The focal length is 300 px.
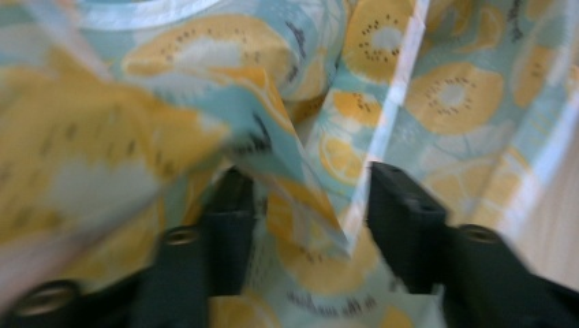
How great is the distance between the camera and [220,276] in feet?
0.254

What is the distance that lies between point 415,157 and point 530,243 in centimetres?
8.3

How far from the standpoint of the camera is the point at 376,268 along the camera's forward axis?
153 millimetres

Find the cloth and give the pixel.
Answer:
(451, 96)

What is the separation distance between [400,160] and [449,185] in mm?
32

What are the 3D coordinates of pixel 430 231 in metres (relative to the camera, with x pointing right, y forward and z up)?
(0.038, 0.080, -0.018)

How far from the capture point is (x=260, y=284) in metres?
0.146

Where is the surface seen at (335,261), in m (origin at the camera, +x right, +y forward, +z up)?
(0.024, 0.154, -0.051)

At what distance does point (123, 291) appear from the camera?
0.207 ft

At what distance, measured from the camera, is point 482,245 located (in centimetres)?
7.2

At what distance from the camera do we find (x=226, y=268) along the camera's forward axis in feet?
0.252

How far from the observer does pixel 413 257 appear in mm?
82

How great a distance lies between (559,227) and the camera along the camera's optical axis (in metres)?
0.183
